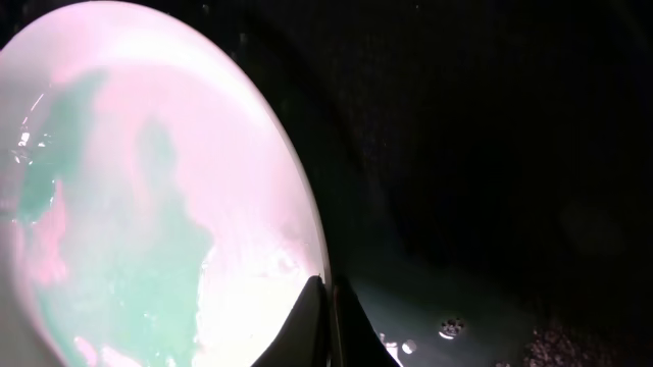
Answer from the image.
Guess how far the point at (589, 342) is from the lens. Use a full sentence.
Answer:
The depth of the point at (589, 342) is 86 mm.
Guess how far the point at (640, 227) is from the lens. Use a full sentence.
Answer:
The depth of the point at (640, 227) is 80 mm.
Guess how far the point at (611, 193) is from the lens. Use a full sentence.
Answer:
The depth of the point at (611, 193) is 82 mm.
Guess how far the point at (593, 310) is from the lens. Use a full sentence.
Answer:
The depth of the point at (593, 310) is 85 mm.
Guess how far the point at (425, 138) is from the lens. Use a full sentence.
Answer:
The depth of the point at (425, 138) is 97 mm.
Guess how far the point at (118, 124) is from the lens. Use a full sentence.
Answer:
The depth of the point at (118, 124) is 138 mm.
